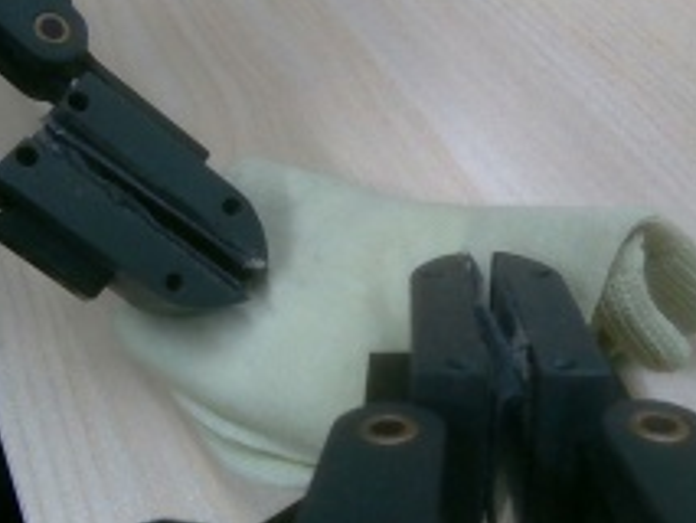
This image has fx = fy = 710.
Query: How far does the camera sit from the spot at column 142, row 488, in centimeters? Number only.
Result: 13.8
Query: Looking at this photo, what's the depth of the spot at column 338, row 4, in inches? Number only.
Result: 7.2
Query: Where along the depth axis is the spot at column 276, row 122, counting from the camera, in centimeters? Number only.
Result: 17.1
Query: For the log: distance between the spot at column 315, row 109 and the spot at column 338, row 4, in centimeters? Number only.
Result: 3.4
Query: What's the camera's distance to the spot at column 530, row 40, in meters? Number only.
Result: 0.164
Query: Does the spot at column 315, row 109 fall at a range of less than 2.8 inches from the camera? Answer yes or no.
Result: No
